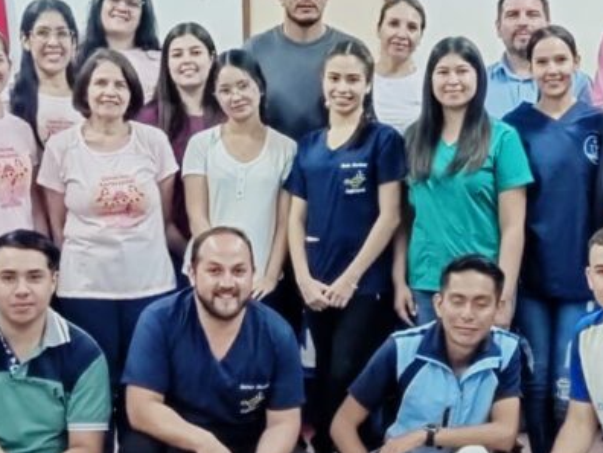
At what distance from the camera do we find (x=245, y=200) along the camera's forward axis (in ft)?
12.7

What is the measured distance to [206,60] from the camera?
13.6ft

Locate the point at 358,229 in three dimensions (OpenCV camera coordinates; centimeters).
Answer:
(17, 1, 388)

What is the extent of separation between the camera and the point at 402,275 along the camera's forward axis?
3927 mm

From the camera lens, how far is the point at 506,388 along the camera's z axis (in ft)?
11.2

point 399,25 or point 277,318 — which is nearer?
point 277,318

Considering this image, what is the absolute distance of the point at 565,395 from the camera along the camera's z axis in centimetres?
378

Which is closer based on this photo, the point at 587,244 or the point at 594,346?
the point at 594,346

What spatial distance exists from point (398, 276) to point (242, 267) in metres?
0.76

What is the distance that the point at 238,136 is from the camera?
392cm

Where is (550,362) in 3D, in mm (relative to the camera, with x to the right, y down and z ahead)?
(737, 401, 3931)

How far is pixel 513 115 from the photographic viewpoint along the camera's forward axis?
3.96 m

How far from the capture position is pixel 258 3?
21.5 ft

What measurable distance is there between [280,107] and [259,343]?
1.04 m

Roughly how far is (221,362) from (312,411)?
0.73 m

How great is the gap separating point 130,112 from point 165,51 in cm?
23

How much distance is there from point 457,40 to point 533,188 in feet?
1.58

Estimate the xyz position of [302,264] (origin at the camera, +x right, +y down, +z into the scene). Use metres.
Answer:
(0.00, 0.11, 3.88)

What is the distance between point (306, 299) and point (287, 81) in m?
0.74

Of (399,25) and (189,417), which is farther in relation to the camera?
(399,25)

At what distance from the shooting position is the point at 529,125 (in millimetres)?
3905
